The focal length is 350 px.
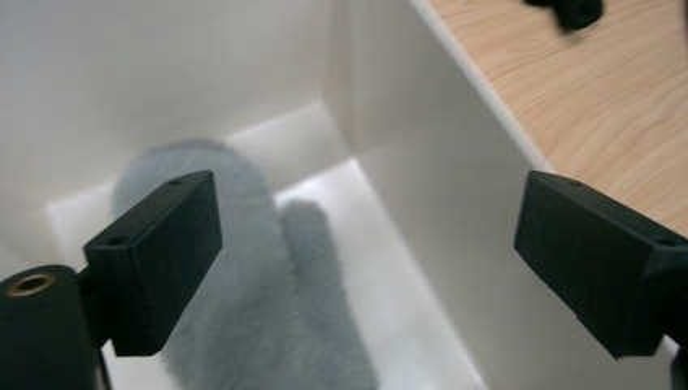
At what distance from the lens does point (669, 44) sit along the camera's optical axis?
1.180ft

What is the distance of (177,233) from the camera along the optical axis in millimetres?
75

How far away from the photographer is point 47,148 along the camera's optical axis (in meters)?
0.202

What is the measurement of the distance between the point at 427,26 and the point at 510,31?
0.248 m

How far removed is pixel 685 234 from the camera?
0.282 meters

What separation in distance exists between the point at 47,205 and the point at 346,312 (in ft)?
0.678

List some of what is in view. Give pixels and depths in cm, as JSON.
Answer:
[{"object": "mitten", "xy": [260, 285], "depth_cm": 21.0}, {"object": "bin wall", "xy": [422, 163], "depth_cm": 19.1}]

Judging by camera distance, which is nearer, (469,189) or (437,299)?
(469,189)

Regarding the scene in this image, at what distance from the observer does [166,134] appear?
23.5 cm

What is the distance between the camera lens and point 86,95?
18.6cm

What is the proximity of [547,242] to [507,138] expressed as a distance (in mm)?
60

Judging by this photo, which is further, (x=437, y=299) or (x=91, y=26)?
(x=437, y=299)

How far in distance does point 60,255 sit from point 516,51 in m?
0.399

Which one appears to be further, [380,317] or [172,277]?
[380,317]

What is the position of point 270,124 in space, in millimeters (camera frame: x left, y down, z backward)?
(57, -54, -270)

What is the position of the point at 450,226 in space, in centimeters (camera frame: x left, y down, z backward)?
(-5.8, 1.7, -19.2)

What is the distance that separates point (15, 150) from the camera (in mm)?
194

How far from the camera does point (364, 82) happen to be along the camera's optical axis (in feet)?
0.691
